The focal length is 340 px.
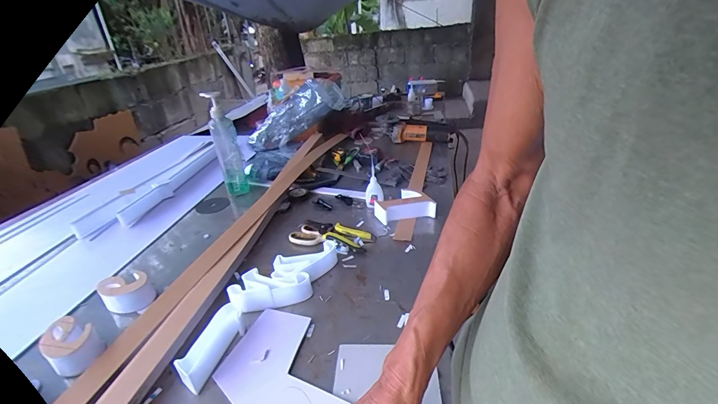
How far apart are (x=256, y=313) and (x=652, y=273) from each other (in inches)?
21.88

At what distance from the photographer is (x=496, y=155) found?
13.44 inches

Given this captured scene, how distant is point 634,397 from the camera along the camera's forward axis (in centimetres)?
17.5

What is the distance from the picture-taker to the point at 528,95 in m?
0.28

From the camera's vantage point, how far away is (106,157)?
187.9 cm

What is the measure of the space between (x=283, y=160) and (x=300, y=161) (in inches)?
4.63

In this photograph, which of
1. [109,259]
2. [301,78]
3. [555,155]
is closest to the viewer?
[555,155]

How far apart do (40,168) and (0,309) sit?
4.183 feet

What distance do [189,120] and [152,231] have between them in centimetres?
196.6

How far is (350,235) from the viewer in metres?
0.76

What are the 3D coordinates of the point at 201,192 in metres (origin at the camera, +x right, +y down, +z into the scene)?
(-0.507, -0.030, 1.101)

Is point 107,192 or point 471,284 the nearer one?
point 471,284

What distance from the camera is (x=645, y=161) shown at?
0.501ft

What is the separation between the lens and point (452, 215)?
0.38 meters

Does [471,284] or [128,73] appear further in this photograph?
[128,73]

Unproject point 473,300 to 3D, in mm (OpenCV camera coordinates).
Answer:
(117, 101, 350)

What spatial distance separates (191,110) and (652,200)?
2911 mm

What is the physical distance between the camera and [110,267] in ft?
2.63

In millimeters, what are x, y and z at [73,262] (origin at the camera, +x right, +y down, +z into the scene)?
(-631, 133, 758)

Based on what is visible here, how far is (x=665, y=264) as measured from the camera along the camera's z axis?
0.15m

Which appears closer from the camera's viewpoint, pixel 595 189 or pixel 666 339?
pixel 666 339

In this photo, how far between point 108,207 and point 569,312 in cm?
102.7

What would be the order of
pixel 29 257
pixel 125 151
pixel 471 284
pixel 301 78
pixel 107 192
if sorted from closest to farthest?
pixel 471 284
pixel 29 257
pixel 107 192
pixel 301 78
pixel 125 151
